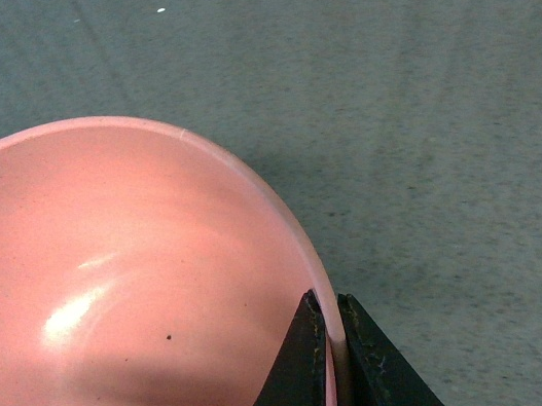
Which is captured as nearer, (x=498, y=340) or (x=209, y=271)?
(x=209, y=271)

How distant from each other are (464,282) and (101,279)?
0.216m

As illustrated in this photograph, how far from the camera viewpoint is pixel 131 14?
1.543ft

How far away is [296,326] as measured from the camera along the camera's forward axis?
83 mm

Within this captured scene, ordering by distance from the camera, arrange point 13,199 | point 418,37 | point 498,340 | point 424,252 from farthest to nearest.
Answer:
1. point 418,37
2. point 424,252
3. point 498,340
4. point 13,199

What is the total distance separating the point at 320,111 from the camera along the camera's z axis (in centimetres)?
35.1

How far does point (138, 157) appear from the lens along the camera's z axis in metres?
0.121

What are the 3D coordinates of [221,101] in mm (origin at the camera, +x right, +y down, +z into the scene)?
(-45, -93, 376)

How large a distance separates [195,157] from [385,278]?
195 millimetres

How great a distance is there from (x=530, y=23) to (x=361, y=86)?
0.554 feet

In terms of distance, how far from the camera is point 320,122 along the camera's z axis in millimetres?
344

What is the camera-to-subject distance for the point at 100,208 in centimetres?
13.9

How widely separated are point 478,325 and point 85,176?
0.231 m

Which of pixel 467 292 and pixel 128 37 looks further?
pixel 128 37

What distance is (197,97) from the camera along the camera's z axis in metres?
0.383

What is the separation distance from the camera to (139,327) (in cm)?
14.2

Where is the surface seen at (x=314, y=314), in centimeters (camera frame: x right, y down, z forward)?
(0.9, 2.4, 8.6)

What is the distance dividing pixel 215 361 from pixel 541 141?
0.296 metres

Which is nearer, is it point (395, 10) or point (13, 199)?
point (13, 199)

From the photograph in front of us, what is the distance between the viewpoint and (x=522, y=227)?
0.885ft

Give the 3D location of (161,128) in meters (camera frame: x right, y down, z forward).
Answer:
(-0.028, -0.019, 0.107)

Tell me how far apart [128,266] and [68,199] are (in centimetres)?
3.1

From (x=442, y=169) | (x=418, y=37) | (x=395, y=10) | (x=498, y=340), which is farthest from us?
(x=395, y=10)
